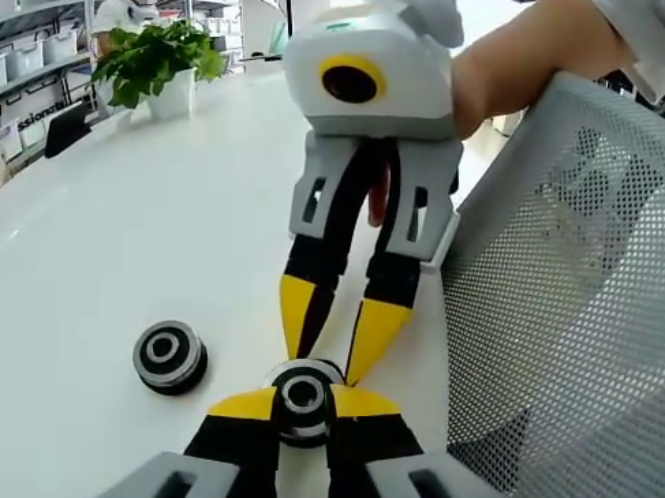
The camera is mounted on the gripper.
Operator: what's the gap in depth from the surface at x=439, y=203 to the surface at x=210, y=180
I need it in cm. A rough figure will do. Number only.
Robot: 19
Operator: what's the gap in depth from the surface at x=329, y=68 to the surface at x=174, y=148
I need it in cm. A rough figure will do. Number only.
Robot: 33
Operator: Identify whichever of the surface at x=163, y=431 and the surface at x=482, y=405 lies farther from the camera.
Robot: surface at x=482, y=405
Operator: Give me the range from the camera to the surface at x=377, y=127. I need it in cm. A rough figure will do. Number only.
Robot: 13
